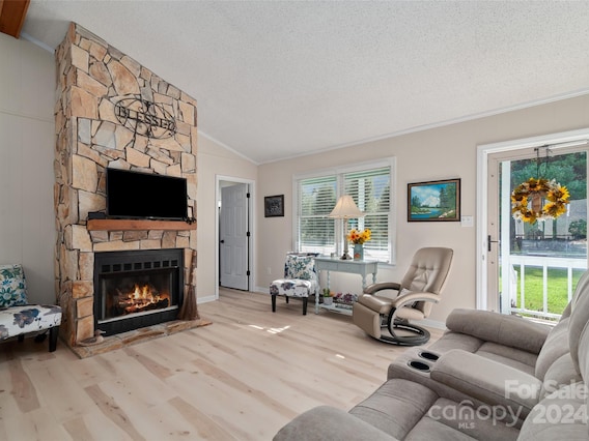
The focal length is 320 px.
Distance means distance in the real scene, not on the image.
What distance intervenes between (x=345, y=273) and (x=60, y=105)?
14.1ft

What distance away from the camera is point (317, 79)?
3.49 meters

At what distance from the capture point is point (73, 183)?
10.4 ft

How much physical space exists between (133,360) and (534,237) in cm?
484

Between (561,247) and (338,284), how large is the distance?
9.23 ft

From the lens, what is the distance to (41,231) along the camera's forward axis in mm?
3612

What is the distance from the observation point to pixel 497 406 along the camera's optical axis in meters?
1.29

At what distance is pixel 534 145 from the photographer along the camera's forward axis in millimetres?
3535

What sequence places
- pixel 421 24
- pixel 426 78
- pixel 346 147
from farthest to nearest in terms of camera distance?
pixel 346 147
pixel 426 78
pixel 421 24

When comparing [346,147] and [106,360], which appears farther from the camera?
[346,147]

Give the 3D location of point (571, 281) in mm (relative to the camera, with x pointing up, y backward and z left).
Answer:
(-749, -4133, -3418)

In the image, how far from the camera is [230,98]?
13.7 ft

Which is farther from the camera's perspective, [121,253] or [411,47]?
[121,253]

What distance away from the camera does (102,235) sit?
3.35 meters

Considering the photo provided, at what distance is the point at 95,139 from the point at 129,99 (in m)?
0.67

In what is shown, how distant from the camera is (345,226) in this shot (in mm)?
4999

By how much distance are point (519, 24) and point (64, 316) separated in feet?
16.3

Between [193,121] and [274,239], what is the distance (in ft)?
8.43

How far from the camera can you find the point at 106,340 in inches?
129

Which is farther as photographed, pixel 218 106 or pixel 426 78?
pixel 218 106

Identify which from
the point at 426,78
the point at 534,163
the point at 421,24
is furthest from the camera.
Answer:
the point at 534,163

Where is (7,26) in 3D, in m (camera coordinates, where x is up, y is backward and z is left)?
(2.04, -3.23, 3.01)

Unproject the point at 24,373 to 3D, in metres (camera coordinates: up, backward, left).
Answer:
(-1.30, -2.64, 2.31)
